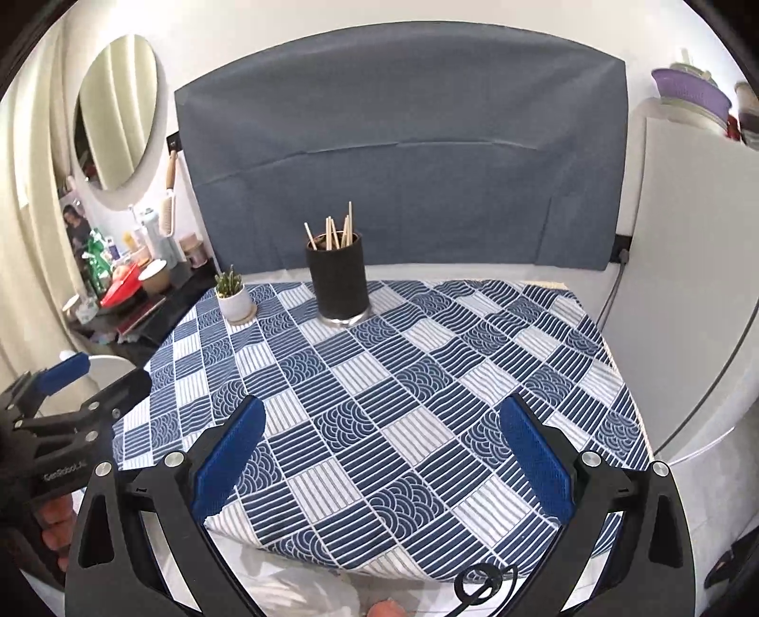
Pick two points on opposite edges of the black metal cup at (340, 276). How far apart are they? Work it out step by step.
Physical span ≈ 10.1 cm
Endpoints: (312, 280), (365, 274)
Span in pixels = √((365 - 312)² + (280 - 274)²) = 53 px
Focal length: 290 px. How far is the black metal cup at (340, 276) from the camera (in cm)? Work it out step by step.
Depth = focal length × physical span / span in pixels = 290 × 10.1 / 53 = 55.3 cm
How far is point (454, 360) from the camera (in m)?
0.479
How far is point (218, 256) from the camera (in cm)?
79.4
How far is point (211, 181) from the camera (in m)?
0.646
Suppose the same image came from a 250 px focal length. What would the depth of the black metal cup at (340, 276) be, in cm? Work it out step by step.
Depth = focal length × physical span / span in pixels = 250 × 10.1 / 53 = 47.6 cm
